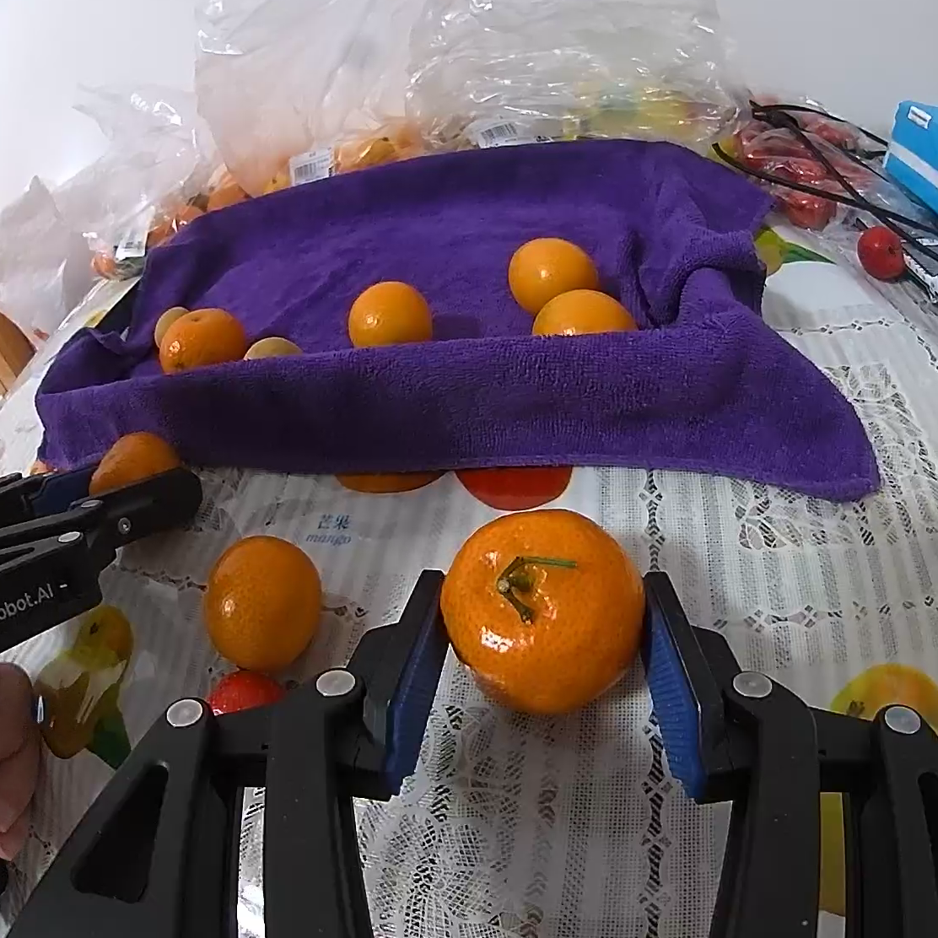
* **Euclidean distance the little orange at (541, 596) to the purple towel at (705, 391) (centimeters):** 7.4
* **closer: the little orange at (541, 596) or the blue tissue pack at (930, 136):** little orange
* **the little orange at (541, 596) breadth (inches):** 1.5
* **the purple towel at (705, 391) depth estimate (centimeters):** 13.5
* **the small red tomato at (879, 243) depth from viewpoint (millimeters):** 205
